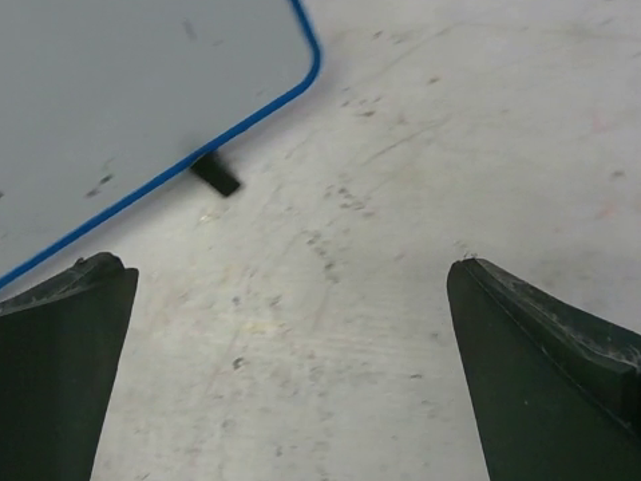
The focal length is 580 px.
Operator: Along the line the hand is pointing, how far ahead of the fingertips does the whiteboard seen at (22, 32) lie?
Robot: 11.5 cm
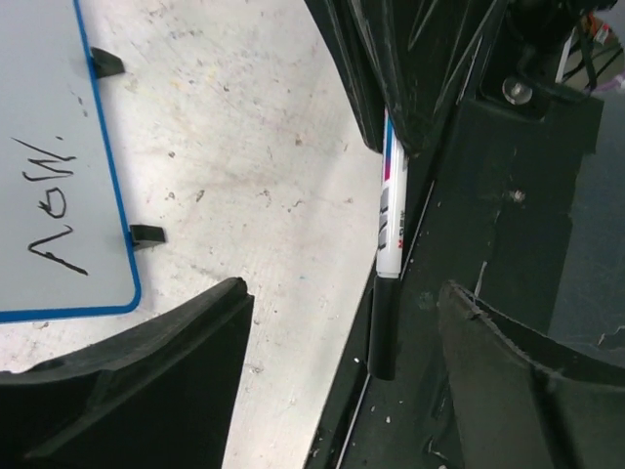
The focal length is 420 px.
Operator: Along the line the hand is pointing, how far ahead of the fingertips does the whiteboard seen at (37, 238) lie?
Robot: 7.1 cm
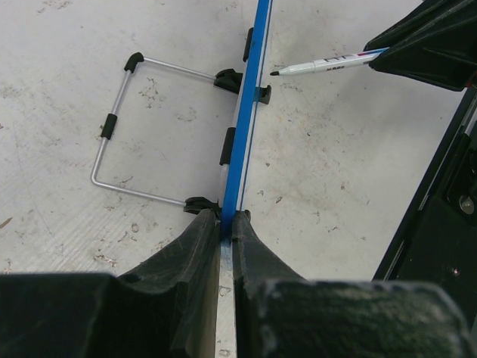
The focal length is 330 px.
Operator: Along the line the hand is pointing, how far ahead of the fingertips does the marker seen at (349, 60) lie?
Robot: 15.7 cm
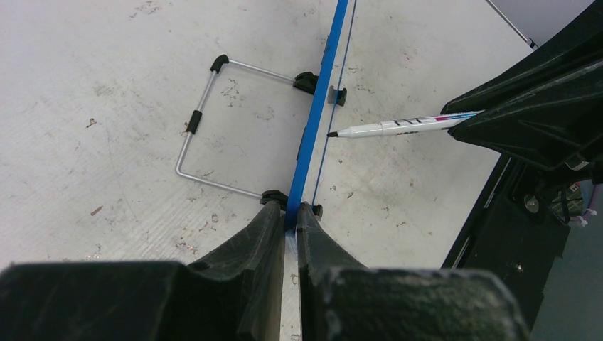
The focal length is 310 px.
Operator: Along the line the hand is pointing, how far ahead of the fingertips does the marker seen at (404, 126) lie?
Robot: 6.8 cm
